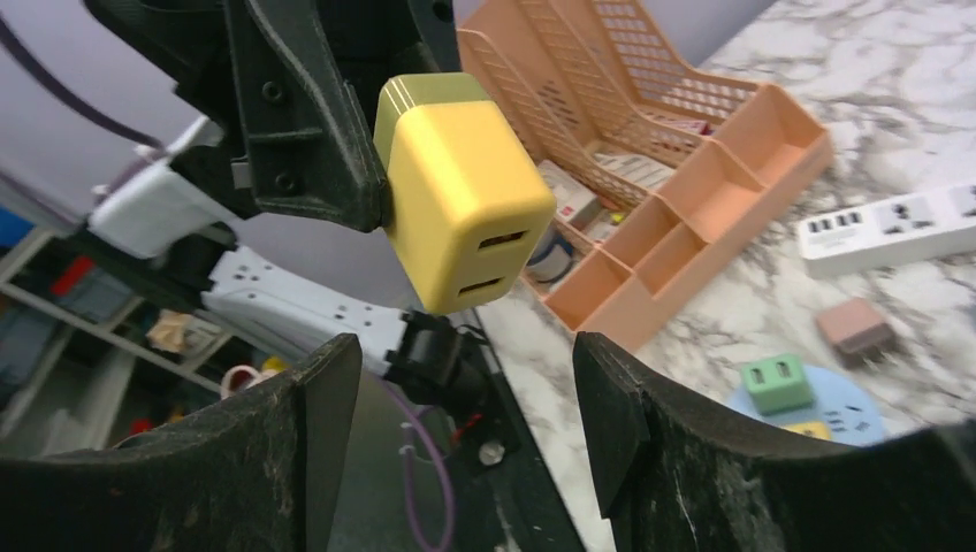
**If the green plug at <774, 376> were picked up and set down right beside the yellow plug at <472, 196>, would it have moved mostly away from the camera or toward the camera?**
Toward the camera.

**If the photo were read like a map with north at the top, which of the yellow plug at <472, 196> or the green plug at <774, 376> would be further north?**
The yellow plug.

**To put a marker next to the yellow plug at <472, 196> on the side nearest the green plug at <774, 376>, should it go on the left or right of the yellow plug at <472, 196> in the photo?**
Right.

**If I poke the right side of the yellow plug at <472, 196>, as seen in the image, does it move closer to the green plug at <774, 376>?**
No.

